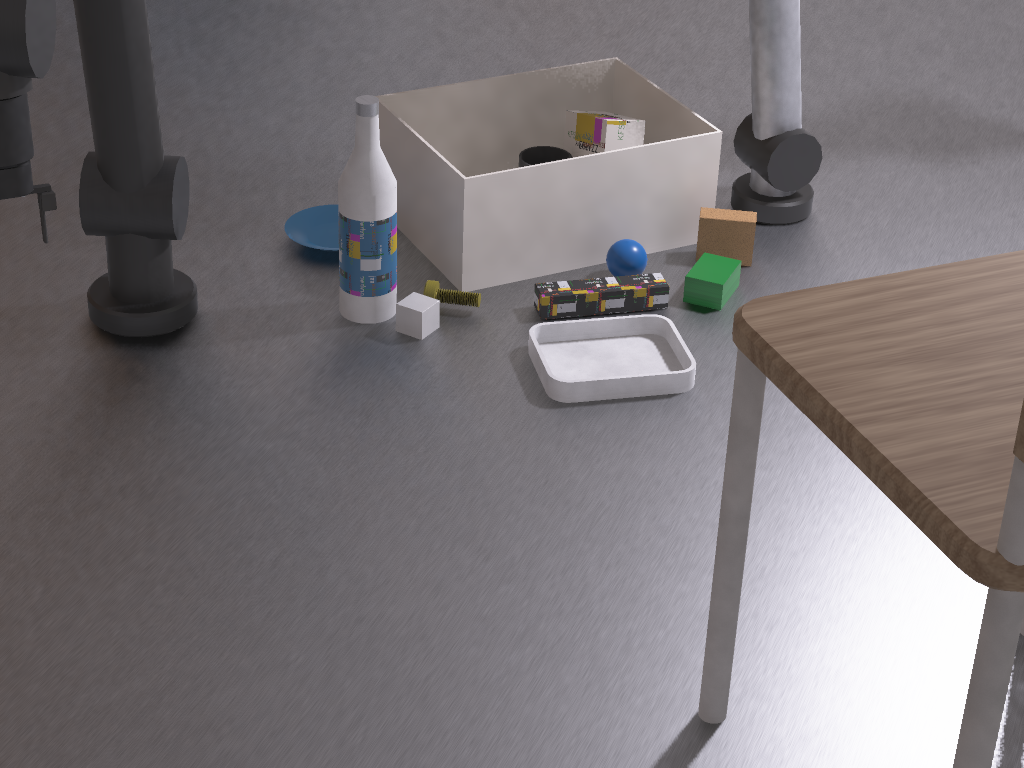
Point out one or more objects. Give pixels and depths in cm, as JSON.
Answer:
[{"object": "block", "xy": [712, 281], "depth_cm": 261.9}, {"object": "box", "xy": [726, 234], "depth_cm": 272.4}]

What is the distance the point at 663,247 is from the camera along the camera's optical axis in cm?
277.6

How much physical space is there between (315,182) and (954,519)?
1.683 m

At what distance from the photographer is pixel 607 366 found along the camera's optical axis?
98.00 inches

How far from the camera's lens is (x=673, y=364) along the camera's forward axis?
2.499 m

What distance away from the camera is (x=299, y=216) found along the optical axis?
2.798 metres

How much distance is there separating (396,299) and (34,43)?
84.1cm

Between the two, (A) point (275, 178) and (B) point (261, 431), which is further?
(A) point (275, 178)

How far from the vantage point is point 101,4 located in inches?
88.73

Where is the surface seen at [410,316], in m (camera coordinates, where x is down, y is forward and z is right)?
(-0.088, 2.528, -0.132)

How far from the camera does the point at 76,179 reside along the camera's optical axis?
2.913 m

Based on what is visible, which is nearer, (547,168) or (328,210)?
(547,168)

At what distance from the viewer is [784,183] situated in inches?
111.54

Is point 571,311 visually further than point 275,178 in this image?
No

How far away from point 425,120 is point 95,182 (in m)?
0.581

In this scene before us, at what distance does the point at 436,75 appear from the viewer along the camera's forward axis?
330.8 centimetres

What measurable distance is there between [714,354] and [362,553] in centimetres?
62.5

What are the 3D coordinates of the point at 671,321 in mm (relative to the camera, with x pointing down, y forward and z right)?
(-81, 2541, 208)
